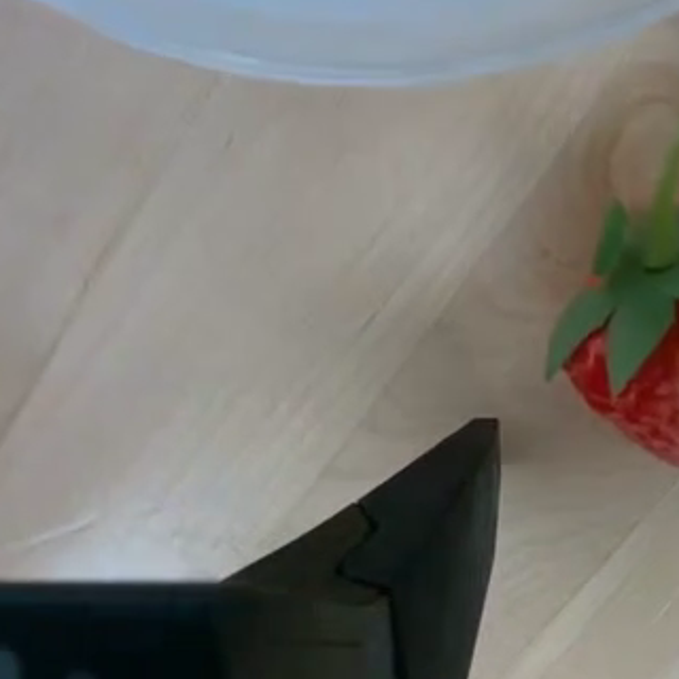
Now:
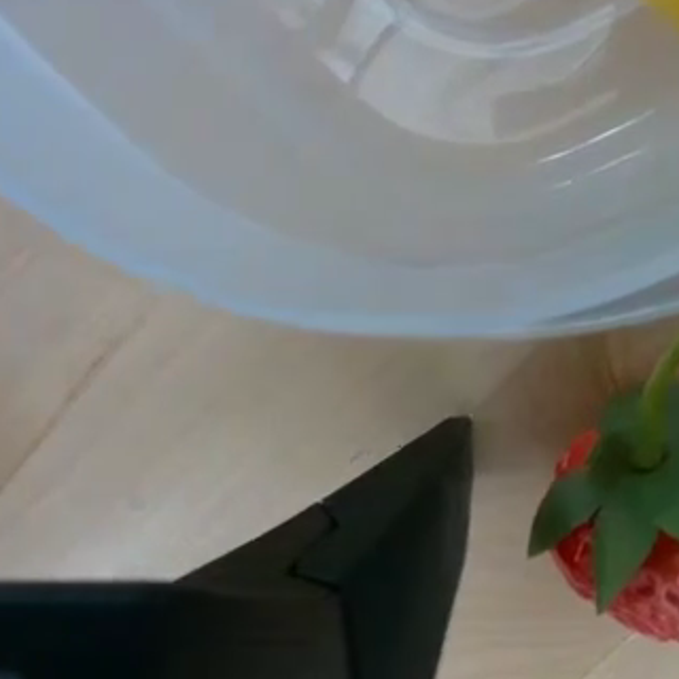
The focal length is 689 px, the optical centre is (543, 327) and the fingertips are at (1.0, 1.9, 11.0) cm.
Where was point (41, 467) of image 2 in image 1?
[61, 375]
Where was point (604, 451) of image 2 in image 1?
[617, 266]
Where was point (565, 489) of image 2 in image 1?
[577, 306]
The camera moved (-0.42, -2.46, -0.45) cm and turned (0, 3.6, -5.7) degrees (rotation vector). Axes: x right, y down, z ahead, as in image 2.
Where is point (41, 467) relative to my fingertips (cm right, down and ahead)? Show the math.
Match in image 1: (61, 375)
Lens distortion: small
Corrected for the turn = (61, 375) rotated by (0, -3.6, 5.7) degrees = (-9, 325)
Disparity in y = 325 − 467 = -142 px
Pixels from centre = 325 − 327 = -2 px
Depth = (focal length × move down − pixels from centre × move ahead) ÷ disparity = (689 × (-2.46) − (-2) × (-0.45)) ÷ (-142) = (-1694.94 − 0.9) ÷ (-142) = -1695.84 ÷ (-142) = 11.9 cm
Right of the camera ≈ -8.8 cm
Down from the camera ≈ 2.5 cm
Offset = (right, down, depth) − fingertips = (-8.8, 2.5, 11.9) − (1.0, 1.9, 11.0) = (-9.8, 0.6, 0.9) cm
Would the fingertips close on that exact spot? no
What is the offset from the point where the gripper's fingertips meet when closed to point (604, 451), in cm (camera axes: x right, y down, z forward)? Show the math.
Match in image 1: (617, 266)
Lens distortion: small
Corrected for the turn = (617, 266) rotated by (0, -3.6, 5.7) degrees = (579, 272)
Disparity in y = 272 − 451 = -179 px
Pixels from centre = 272 − 327 = -55 px
Depth = (focal length × move down − pixels from centre × move ahead) ÷ disparity = (689 × (-2.46) − (-55) × (-0.45)) ÷ (-179) = (-1694.94 − 24.75) ÷ (-179) = -1719.69 ÷ (-179) = 9.6 cm
Right of the camera = (x − centre x) × depth ÷ focal length = (604 − 543) × 9.6 ÷ 689 = 0.8 cm
Down from the camera = (y − centre y) × depth ÷ focal length = (451 − 327) × 9.6 ÷ 689 = 1.7 cm
Offset = (right, down, depth) − fingertips = (0.8, 1.7, 9.6) − (1.0, 1.9, 11.0) = (-0.2, -0.2, -1.4) cm
Would the fingertips close on that exact spot? yes
